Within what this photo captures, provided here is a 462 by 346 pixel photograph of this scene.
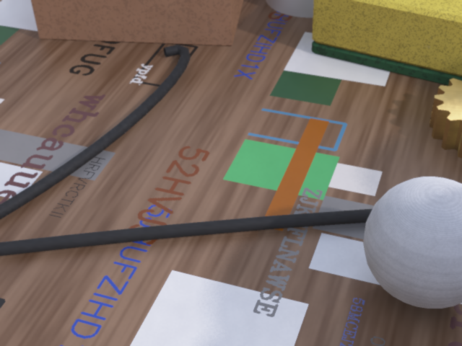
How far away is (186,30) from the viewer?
0.378 metres

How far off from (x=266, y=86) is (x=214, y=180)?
7.3 centimetres

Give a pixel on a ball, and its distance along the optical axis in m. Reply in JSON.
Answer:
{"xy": [418, 242], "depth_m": 0.218}

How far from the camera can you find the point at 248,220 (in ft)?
0.891

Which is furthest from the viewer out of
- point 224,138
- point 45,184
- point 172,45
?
point 172,45

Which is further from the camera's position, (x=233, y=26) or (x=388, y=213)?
(x=233, y=26)

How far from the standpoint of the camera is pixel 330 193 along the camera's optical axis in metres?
0.290

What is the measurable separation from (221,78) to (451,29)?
110mm

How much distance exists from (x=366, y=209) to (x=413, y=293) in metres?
0.056

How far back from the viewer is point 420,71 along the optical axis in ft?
1.141

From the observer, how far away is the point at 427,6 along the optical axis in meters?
0.332

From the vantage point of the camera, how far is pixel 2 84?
0.359 metres

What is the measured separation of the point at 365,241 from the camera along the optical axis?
0.774 feet

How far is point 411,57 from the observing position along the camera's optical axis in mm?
346

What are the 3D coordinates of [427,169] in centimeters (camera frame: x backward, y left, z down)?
(-29.9, -8.1, -0.1)

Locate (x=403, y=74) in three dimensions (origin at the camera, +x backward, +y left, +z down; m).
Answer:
(-0.354, -0.084, -0.048)

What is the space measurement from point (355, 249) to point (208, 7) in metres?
0.162

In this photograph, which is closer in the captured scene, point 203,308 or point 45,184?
point 203,308
